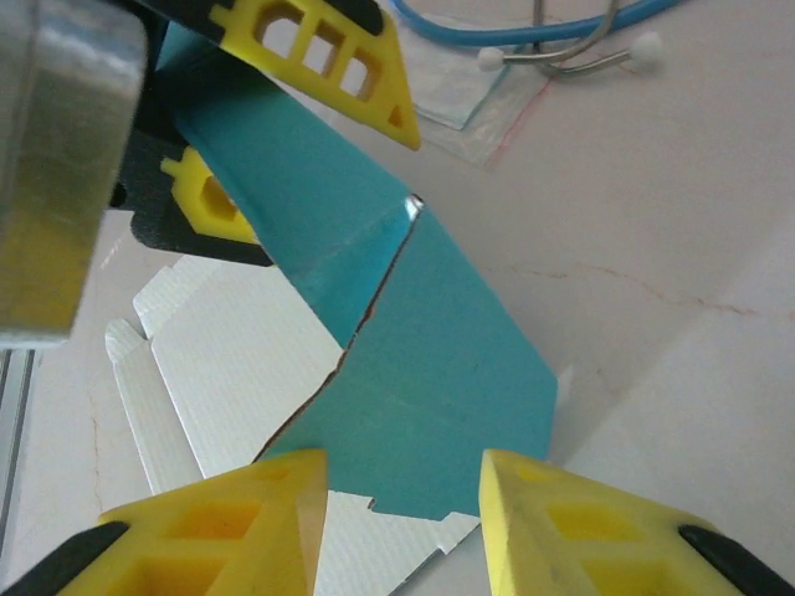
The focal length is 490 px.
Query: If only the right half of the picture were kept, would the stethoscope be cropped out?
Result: no
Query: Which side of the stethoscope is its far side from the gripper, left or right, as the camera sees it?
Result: right
